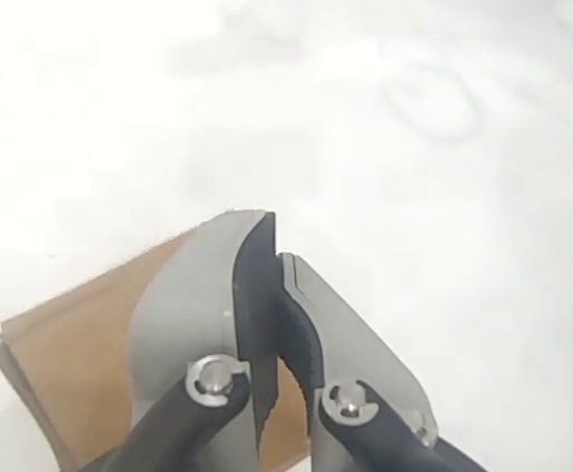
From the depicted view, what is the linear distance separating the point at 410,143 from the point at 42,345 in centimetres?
21.7

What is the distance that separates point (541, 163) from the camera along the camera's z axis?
12.23 inches

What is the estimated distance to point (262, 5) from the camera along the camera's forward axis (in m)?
0.31

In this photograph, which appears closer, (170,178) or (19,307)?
(19,307)

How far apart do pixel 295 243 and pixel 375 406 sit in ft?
0.60

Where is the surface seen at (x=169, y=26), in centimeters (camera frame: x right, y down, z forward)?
(-6.4, -11.4, 29.5)

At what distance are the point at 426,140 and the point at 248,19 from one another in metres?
0.12

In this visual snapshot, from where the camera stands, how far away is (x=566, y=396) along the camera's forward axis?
0.881 ft

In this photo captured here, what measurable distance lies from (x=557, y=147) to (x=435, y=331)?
141mm

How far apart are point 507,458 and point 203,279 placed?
21.7 cm

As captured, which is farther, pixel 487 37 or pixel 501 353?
pixel 487 37

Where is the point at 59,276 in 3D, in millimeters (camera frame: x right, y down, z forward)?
(-105, 19, 243)

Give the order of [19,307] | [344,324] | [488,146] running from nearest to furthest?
[344,324]
[19,307]
[488,146]

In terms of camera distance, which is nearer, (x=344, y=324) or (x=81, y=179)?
(x=344, y=324)

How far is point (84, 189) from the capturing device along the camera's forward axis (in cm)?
25.8

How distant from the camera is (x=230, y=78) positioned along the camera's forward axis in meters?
0.29

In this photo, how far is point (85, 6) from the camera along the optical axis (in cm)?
28.9

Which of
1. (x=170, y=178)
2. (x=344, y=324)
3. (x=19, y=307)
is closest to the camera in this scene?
(x=344, y=324)

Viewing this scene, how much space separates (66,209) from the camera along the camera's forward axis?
0.25 m

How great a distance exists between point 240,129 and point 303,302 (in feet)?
0.60

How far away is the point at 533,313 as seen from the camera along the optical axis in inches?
11.02

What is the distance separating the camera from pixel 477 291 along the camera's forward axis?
0.28 m

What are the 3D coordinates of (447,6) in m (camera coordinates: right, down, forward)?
(0.100, -0.142, 0.334)
